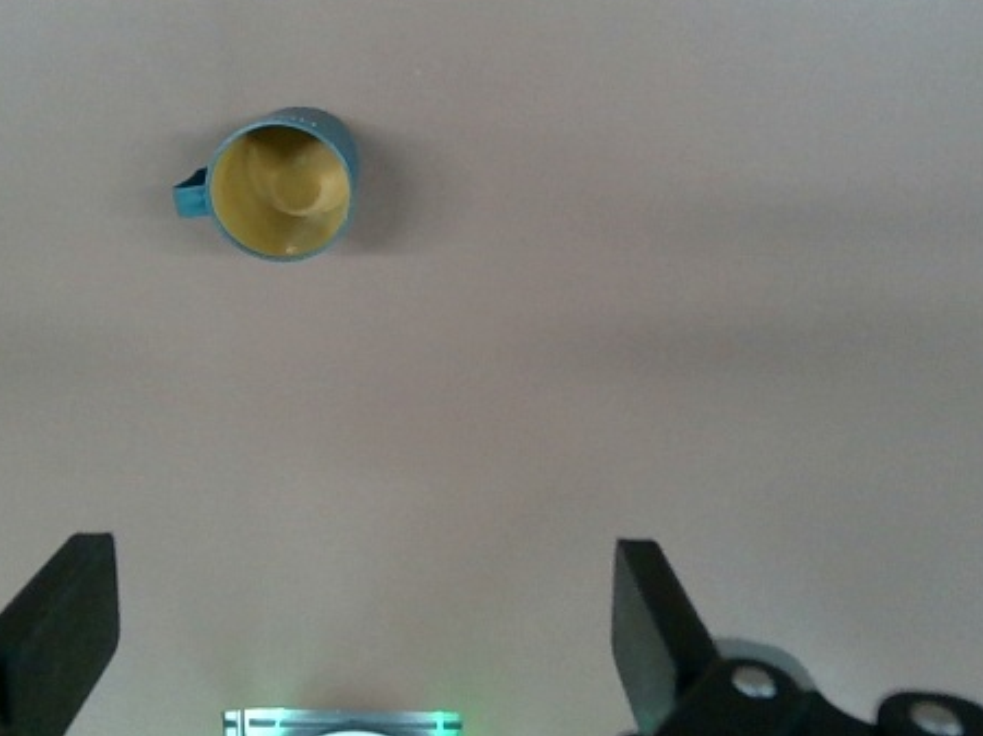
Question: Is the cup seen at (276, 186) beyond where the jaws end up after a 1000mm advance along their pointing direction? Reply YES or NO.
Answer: NO

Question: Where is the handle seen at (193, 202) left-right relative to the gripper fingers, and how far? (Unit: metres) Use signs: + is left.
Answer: 0.124

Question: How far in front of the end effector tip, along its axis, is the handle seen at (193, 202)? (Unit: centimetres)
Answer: 34.1

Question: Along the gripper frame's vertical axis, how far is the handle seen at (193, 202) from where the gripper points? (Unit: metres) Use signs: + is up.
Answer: 0.049

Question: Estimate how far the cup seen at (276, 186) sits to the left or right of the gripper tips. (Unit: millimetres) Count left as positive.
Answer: 87

